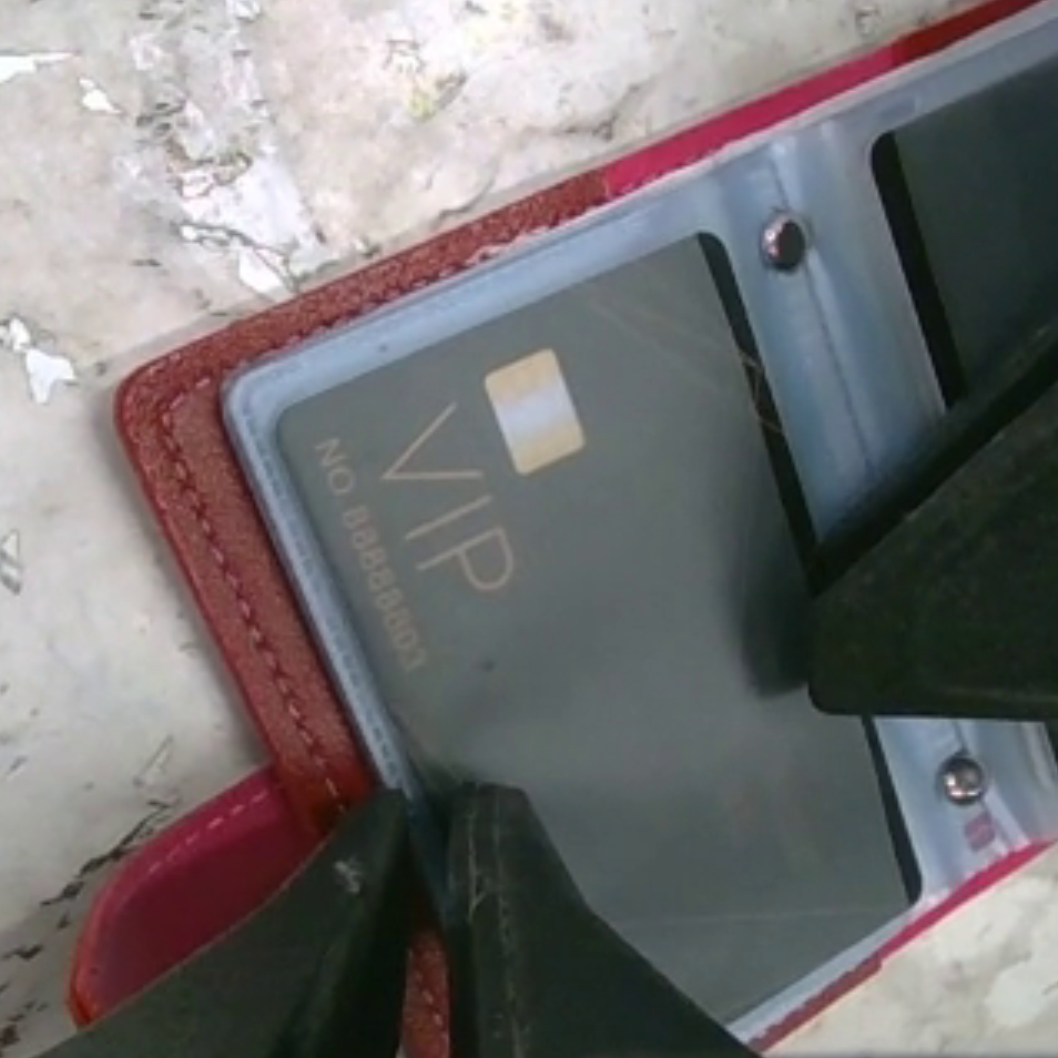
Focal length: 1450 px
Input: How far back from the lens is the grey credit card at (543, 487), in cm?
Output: approx. 15.2 cm
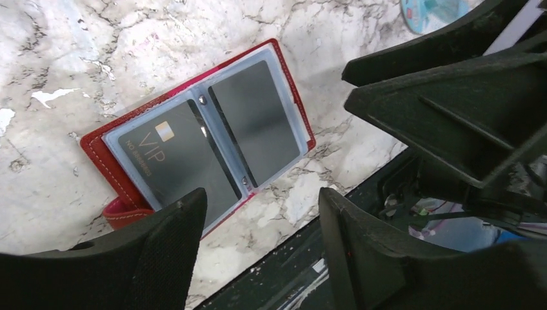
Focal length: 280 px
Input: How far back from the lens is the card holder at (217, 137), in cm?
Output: approx. 19.9 cm
